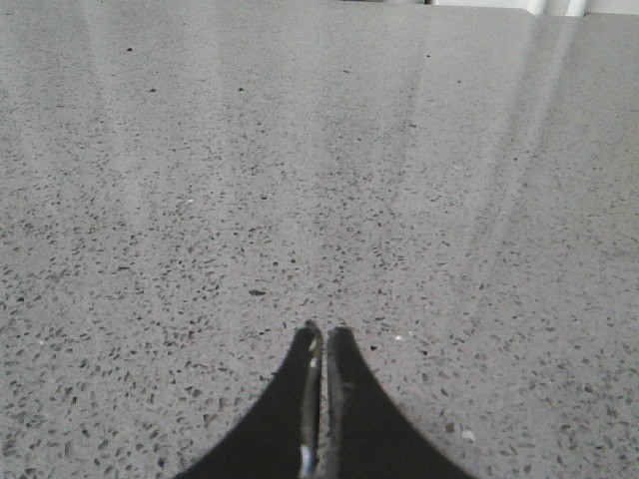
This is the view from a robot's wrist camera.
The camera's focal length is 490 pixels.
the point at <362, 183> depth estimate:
10.2 inches
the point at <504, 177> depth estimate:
10.6 inches
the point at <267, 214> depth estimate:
9.1 inches
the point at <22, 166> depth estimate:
10.0 inches
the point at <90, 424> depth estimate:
5.6 inches
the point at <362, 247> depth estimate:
8.4 inches
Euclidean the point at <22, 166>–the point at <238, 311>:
6.1 inches
